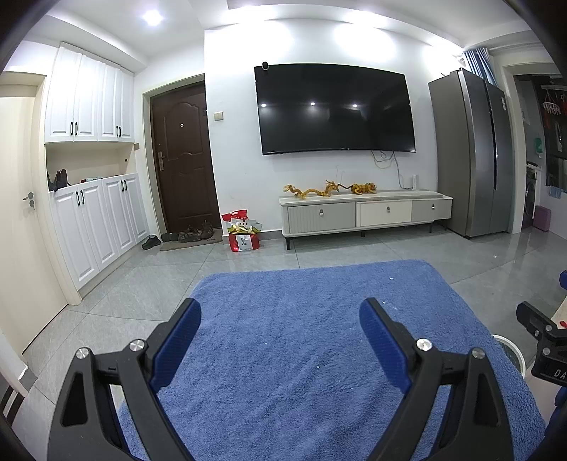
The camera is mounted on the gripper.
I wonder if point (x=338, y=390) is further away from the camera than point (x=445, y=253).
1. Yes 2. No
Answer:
2.
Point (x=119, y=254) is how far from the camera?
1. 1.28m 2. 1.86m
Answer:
2.
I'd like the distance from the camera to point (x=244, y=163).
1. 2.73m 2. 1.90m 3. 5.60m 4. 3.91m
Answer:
2.
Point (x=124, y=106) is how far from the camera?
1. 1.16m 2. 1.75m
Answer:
2.
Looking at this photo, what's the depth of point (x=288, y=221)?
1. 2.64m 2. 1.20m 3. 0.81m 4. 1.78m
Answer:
4.
